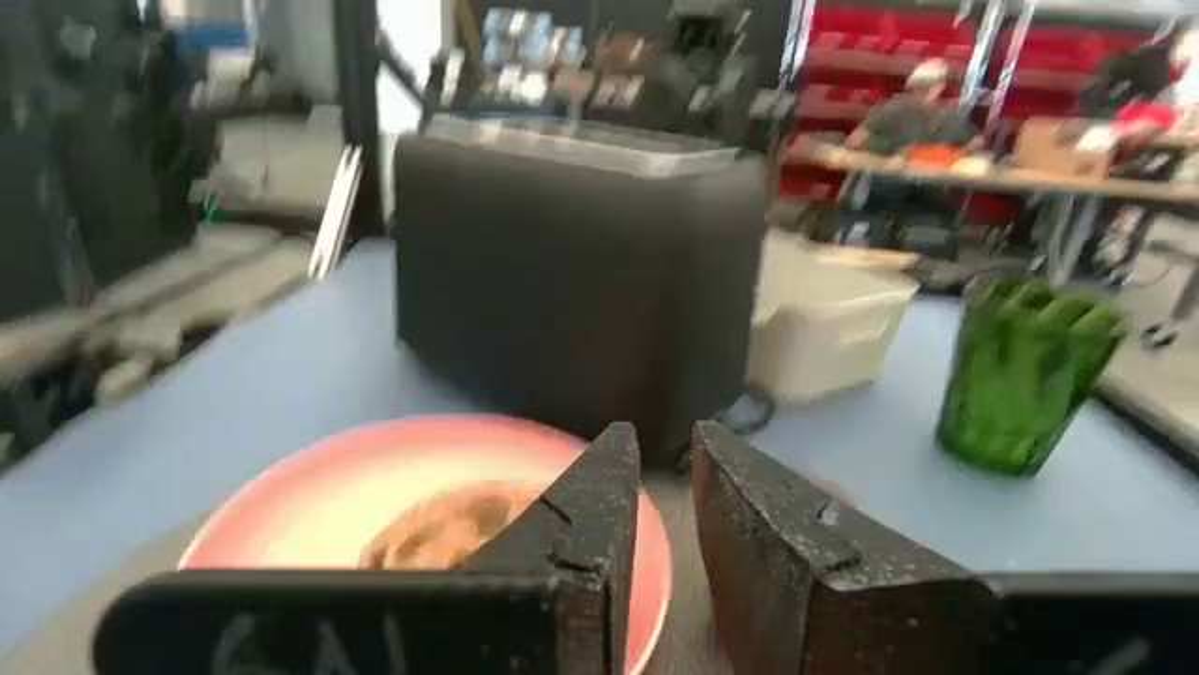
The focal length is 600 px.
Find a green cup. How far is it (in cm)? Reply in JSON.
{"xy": [1038, 330], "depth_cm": 35.4}
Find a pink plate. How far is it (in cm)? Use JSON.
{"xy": [302, 518], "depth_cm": 28.1}
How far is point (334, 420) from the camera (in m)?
0.382
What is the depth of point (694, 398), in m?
0.350
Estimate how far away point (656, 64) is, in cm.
52.3
